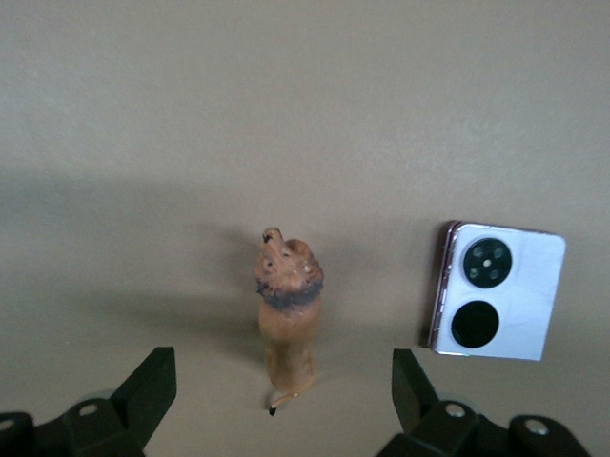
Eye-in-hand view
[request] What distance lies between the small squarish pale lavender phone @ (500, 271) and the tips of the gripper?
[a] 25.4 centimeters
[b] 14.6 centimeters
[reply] [b]
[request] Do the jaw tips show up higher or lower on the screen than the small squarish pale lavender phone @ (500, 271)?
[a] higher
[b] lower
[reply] [b]
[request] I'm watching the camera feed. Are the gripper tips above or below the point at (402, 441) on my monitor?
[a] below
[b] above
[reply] [b]
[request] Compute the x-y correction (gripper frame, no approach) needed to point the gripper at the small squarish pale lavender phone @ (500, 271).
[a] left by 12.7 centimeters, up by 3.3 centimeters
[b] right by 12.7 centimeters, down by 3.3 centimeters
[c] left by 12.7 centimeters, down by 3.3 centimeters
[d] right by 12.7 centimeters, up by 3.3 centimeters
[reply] [d]
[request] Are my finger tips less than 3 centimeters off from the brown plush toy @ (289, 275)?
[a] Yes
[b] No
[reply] [b]
